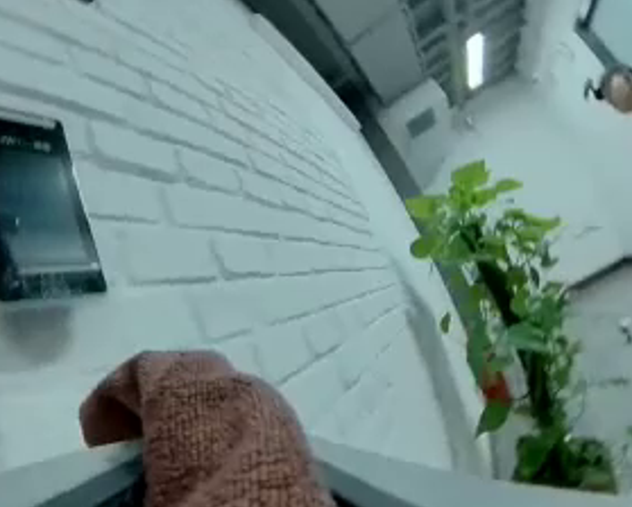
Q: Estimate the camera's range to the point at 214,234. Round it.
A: about 38 cm
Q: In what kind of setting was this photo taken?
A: The photo was taken indoors, beside a white-painted brick wall.
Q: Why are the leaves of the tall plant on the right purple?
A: The leaves of the plant are not purple; they are green.
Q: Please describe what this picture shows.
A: The picture shows a tilted indoor view of a reddish-brown textured cloth in the foreground, a dark rectangular device on a white brick wall to the left, and a tall leafy plant to the right beneath a lit ceiling light.
